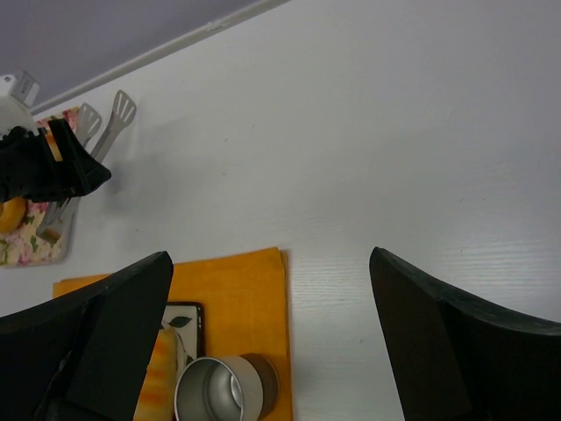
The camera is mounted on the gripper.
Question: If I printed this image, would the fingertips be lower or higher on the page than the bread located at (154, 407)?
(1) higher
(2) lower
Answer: 1

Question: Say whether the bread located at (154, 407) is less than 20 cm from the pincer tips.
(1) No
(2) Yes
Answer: 1

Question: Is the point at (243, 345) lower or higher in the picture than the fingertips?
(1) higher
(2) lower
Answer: 2

